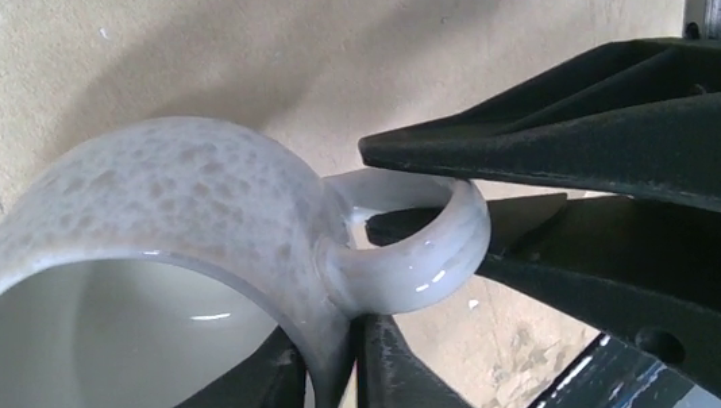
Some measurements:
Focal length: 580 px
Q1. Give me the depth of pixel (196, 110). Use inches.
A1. About 7.9 inches from the camera.

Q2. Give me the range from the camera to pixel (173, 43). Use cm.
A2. 19.2 centimetres.

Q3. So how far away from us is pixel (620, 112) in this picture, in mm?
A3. Looks like 108 millimetres.

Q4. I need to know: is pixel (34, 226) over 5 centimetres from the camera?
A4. Yes

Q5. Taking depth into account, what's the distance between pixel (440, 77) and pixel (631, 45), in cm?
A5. 10.2 centimetres

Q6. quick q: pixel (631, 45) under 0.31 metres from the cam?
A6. Yes

